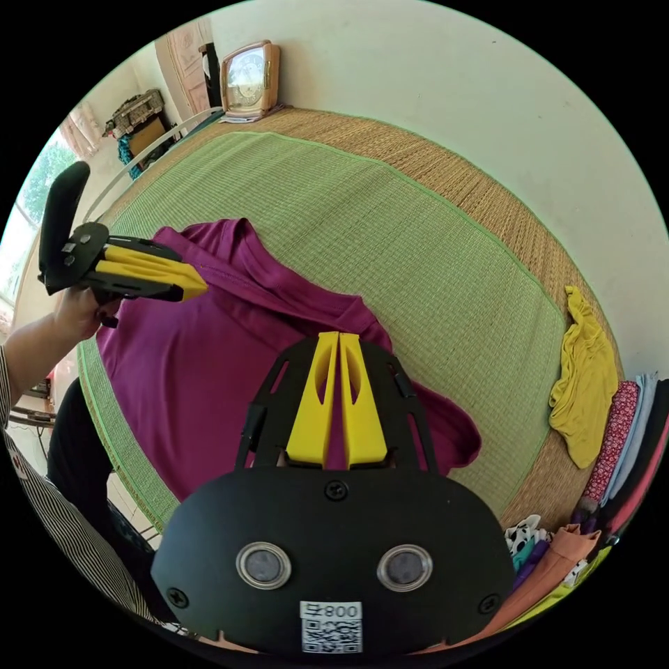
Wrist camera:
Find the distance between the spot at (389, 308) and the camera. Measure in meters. 0.225
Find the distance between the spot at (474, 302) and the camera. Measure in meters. 0.224
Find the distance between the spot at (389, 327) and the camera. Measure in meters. 0.220
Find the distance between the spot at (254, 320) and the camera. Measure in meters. 0.220
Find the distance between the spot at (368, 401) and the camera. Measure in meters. 0.077
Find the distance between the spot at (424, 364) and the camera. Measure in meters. 0.209
